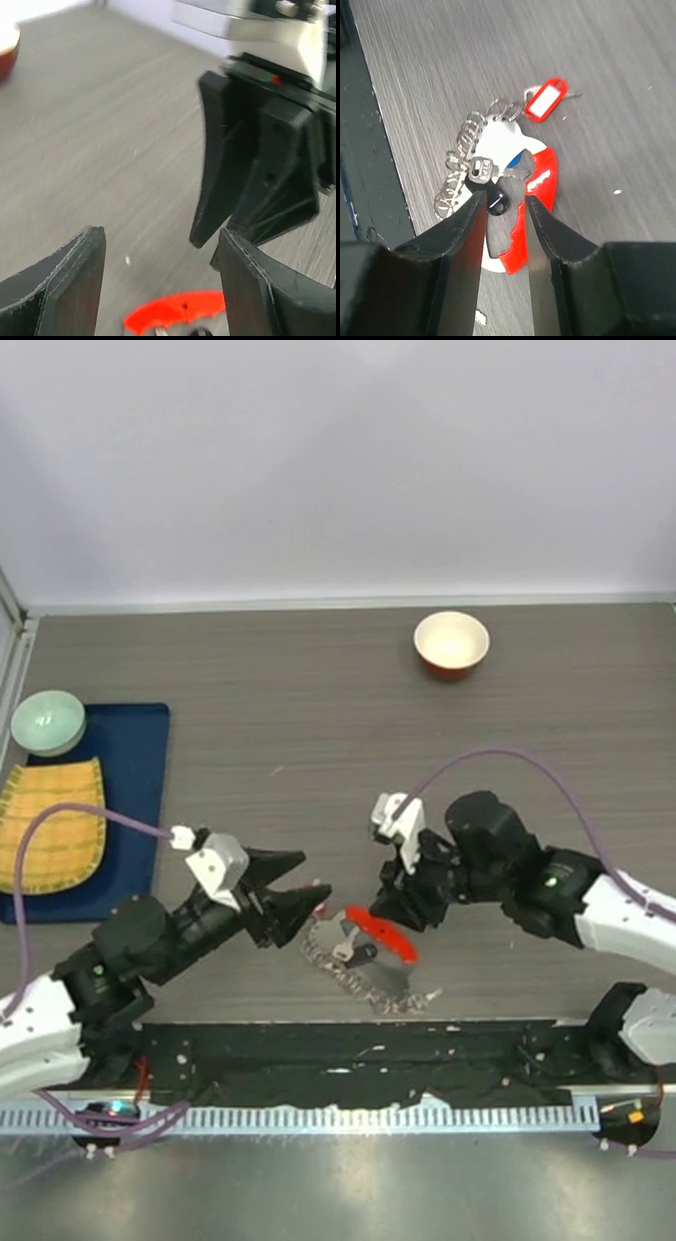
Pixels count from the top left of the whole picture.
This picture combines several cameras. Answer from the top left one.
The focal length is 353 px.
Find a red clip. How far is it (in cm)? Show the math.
Position in the image: (174, 308)
Endpoints: (168, 294), (177, 324)
Apparent span = √((177 - 168)² + (324 - 294)²) = 31 px
Actual span ≈ 2.8 cm
Depth = focal length · actual span / apparent span = 353 · 2.8 / 31 = 31.9 cm
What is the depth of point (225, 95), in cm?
19.4
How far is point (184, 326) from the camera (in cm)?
31.5
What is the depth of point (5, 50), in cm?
48.2
